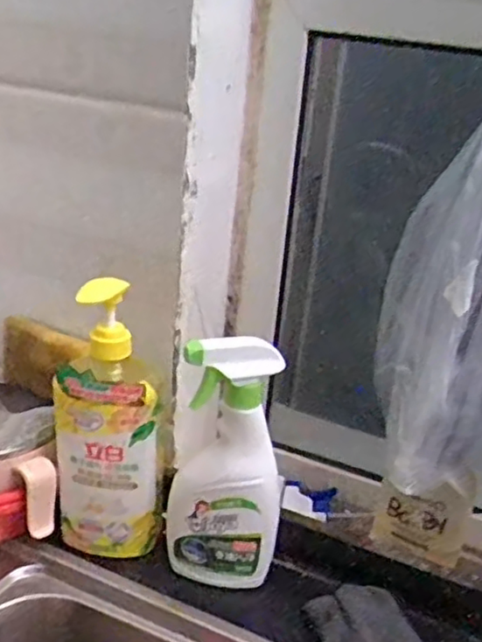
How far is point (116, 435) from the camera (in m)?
0.583
